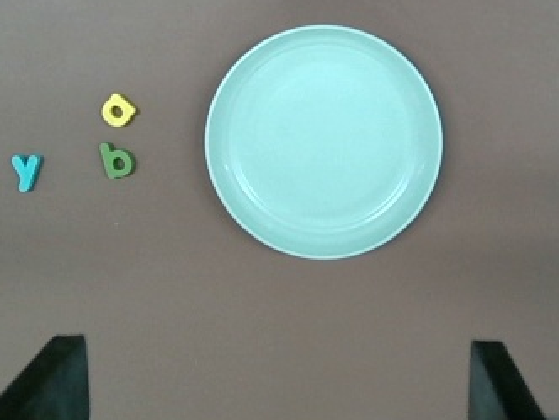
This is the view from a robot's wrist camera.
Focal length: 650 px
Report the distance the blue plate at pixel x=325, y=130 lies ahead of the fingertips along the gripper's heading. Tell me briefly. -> Approximately 40.4 centimetres.
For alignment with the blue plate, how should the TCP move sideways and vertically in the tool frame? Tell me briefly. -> Go 1.3 centimetres to the right and 0.2 centimetres up.
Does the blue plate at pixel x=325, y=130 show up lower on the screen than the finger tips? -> No.
